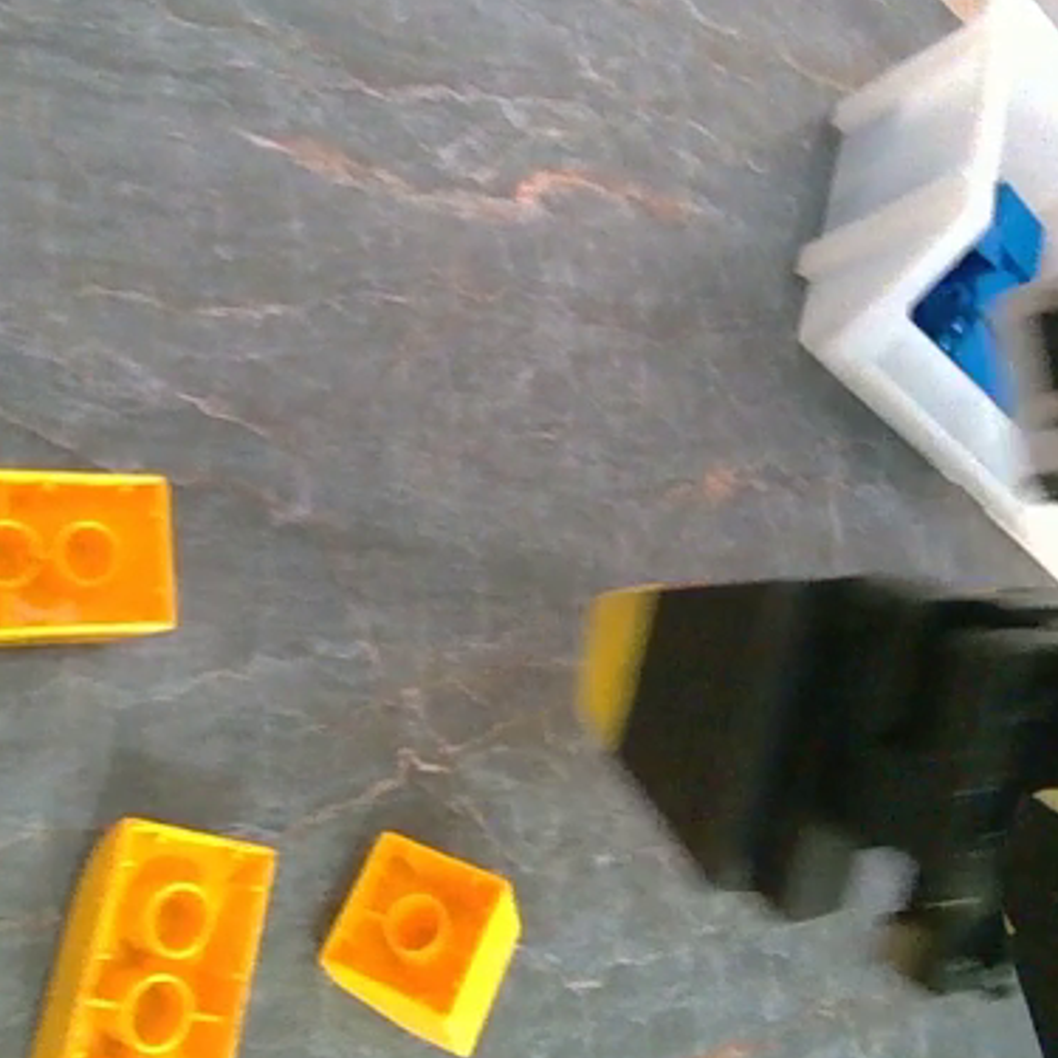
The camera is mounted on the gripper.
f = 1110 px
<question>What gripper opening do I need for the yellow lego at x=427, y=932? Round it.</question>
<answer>4 cm.</answer>
